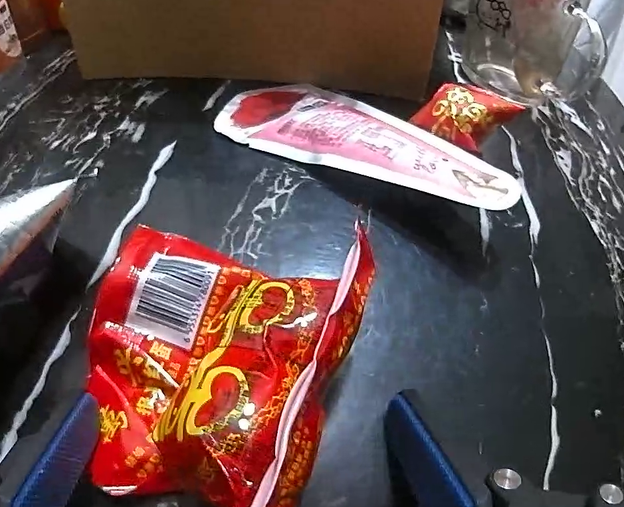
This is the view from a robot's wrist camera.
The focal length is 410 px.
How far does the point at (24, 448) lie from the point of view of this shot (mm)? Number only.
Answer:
66
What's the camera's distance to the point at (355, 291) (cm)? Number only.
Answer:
10.8
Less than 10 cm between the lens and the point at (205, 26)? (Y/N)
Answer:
N
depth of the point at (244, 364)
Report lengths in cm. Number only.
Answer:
9.7
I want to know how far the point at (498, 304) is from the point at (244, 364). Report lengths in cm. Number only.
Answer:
10.6
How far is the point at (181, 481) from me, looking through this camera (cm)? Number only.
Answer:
9.5
